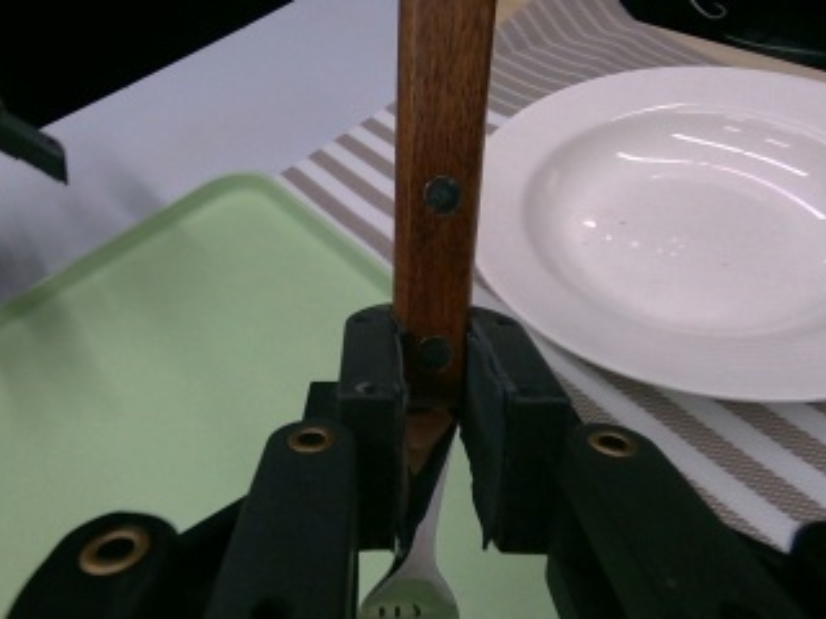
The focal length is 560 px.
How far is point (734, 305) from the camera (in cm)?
24.0
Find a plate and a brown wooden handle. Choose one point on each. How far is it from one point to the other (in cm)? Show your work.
Plate: pixel (698, 238), depth ≈ 26.8 cm
Brown wooden handle: pixel (445, 34), depth ≈ 7.4 cm
Offset in the image plane ≈ 14.7 cm
Depth offset = 26.8 − 7.4 = 19.4 cm
Straight-line distance = √(offset in the image plane² + depth offset²) = √(14.7² + 19.4²) = 24.3 cm
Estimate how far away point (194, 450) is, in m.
0.252
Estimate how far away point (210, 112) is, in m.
0.441
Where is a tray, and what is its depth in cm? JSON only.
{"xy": [94, 406], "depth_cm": 27.8}
